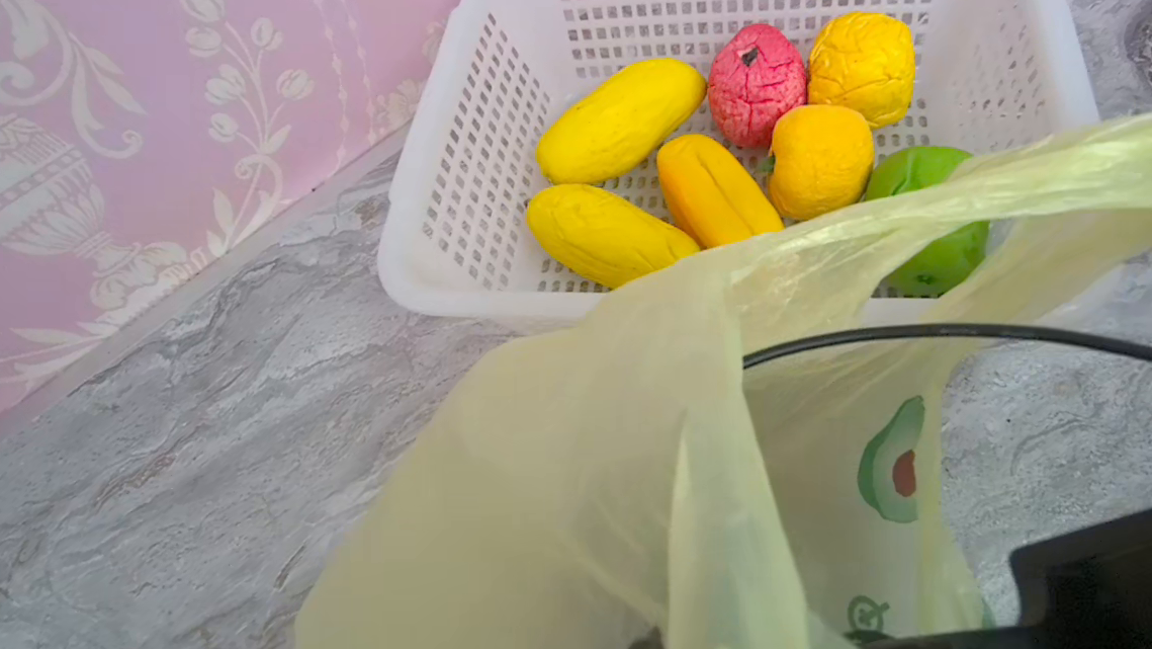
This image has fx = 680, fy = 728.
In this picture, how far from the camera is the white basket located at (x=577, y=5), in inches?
18in
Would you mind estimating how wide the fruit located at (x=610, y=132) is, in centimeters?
5cm
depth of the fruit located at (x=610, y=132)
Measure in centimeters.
44cm
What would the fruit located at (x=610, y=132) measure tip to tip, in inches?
5in
